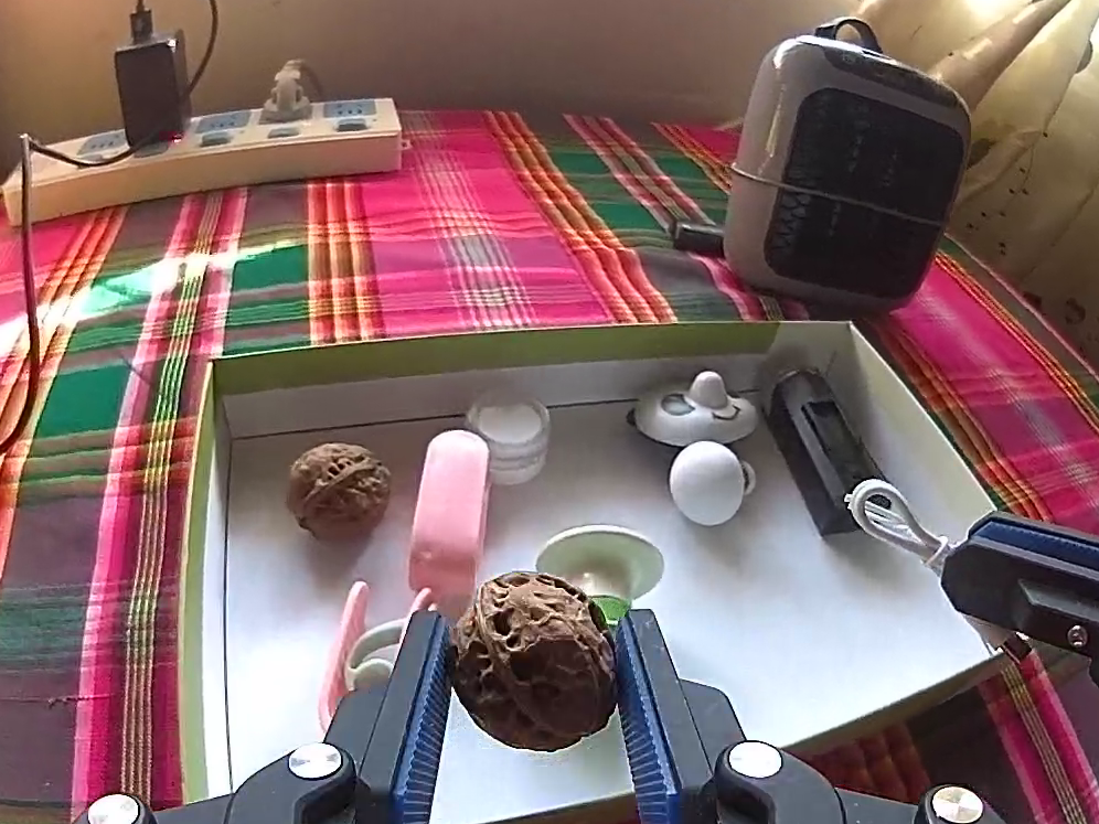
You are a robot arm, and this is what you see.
Q1. If the grey heater slid into the power strip, which way would the power strip get knocked from the camera's view, left or right?
A1. left

Q2. To get the power strip sharp after focusing on the pink clip, would the focus have to move farther out?
A2. yes

Q3. From the camera's view, is it untrue that the pink clip is not to the left of the power strip?
A3. no

Q4. If the robot turns its camera a little to the left, does the open green-rimmed box at (818, 657) move toward the middle of the view?
A4. no

Q5. Would the centre of the photo get closer to the grey heater if the grey heater were nudged slightly leftward?
A5. yes

Q6. Subtracting the camera distance of the brown walnut from that of the pink clip, is the result negative or positive?
A6. positive

